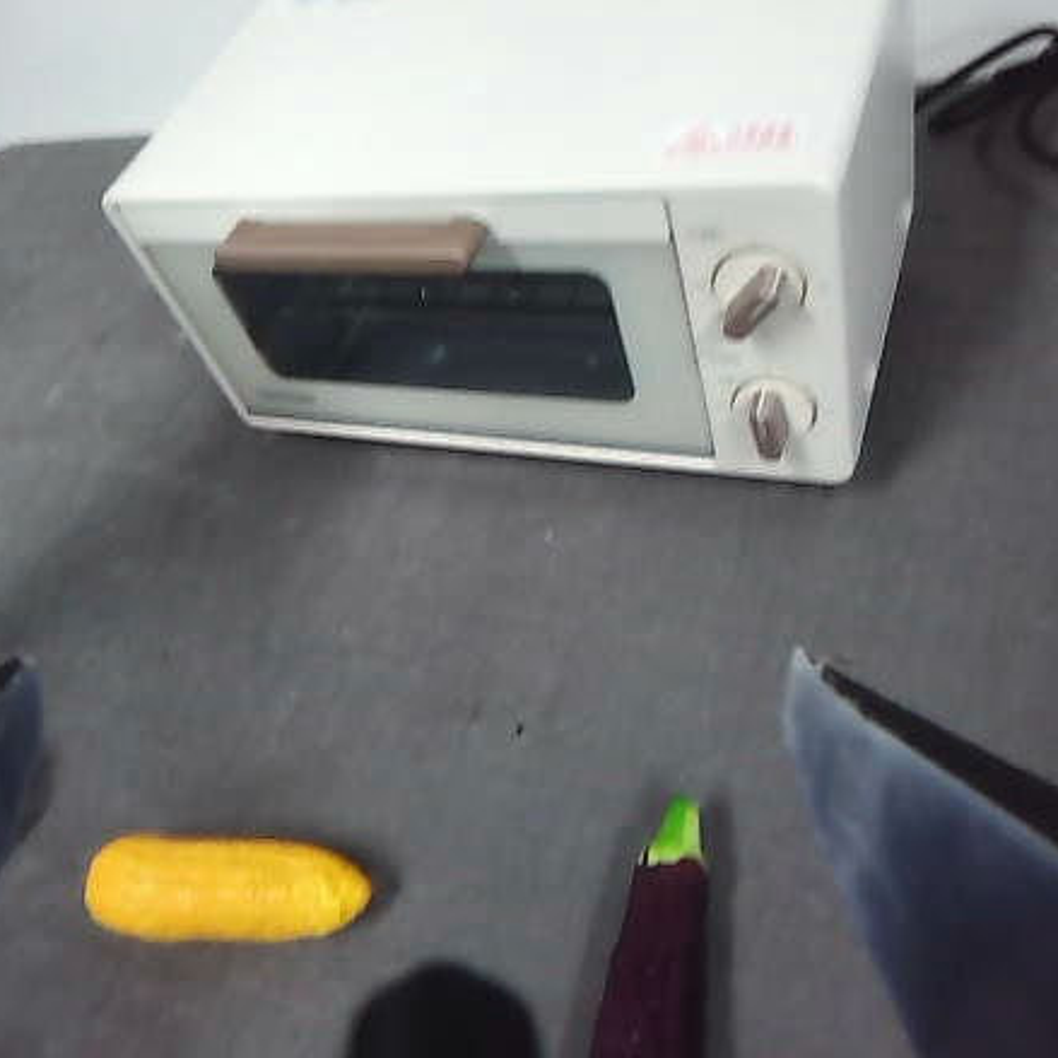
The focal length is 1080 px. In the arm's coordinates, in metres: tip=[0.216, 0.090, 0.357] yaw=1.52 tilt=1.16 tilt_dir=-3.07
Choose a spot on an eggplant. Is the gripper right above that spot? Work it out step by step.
Eggplant: pixel (661, 962)
Spot straight below the gripper: below the image
Error right in the image ≈ 0.010 m
Error up in the image ≈ 0.081 m
Image right, in the arm's axes = (cos(yaw), sin(yaw)) = (cos(1.52), sin(1.52)) = (0.051, 0.999)
Image up, in the arm's axes = (-sin(yaw), cos(yaw)) = (-0.999, 0.051)
Move = error right × image right + error up × image up = 0.010 × (0.051, 0.999) + 0.081 × (-0.999, 0.051) = (-0.080, 0.014) m
Goal = tip + move = (0.216, 0.090) + (-0.080, 0.014) = (0.136, 0.104) m
Distance to move = √((-0.080)² + 0.014²) = 0.081 m
Lined up (within 0.02 m)? 0.081 ≥ 0.02, so no
